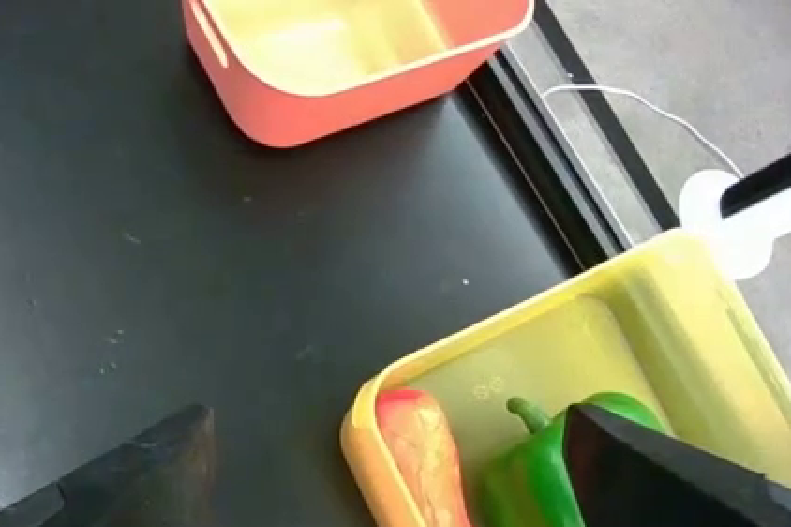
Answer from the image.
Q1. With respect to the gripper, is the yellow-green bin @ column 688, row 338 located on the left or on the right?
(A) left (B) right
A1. (B)

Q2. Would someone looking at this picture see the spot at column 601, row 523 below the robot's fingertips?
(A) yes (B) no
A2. (A)

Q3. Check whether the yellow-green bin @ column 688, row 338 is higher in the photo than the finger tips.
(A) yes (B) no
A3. (A)

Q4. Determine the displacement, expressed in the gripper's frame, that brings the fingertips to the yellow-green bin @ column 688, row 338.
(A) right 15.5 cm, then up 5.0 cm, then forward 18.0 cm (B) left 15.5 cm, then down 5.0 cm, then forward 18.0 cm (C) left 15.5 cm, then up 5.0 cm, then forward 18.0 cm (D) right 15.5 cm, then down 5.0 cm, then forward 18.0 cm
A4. (D)

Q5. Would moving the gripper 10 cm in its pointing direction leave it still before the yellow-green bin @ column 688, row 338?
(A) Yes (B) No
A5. (A)

